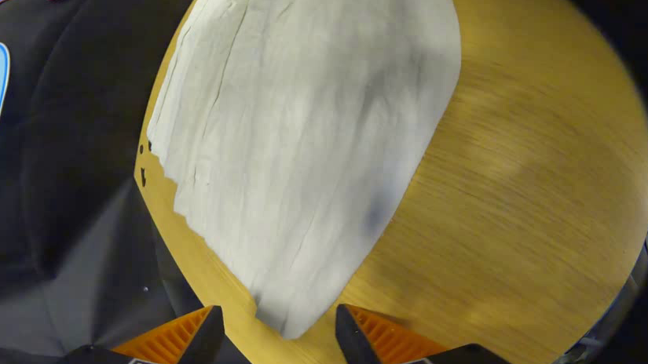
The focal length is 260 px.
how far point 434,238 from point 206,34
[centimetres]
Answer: About 38.3 centimeters.
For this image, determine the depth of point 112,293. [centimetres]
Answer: Looks like 39.1 centimeters.
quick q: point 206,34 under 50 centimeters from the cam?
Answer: yep
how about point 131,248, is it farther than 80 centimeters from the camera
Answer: nope
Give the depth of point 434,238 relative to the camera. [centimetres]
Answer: It's roughly 11.0 centimeters from the lens.
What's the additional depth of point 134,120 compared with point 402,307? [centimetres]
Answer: I'd say 35.0 centimeters.
